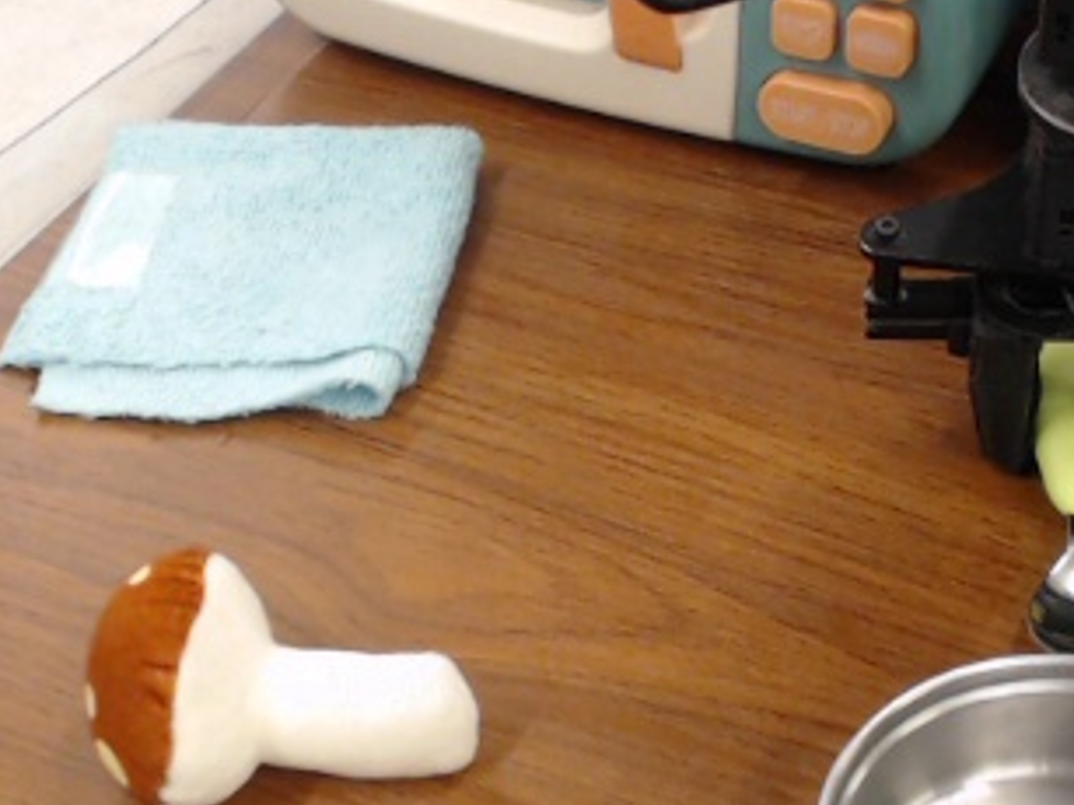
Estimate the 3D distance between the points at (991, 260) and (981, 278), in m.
0.012
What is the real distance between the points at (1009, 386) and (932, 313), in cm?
2.4
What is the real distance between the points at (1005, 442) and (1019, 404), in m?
0.015
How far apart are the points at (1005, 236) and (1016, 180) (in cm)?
1.8
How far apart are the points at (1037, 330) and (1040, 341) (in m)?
0.007
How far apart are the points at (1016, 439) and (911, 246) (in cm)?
5.9
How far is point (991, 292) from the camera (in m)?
0.472
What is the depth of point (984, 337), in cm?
47.1
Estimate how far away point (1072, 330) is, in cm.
48.1
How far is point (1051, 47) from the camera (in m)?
0.420
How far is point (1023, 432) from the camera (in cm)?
49.7
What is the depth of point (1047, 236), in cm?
45.1
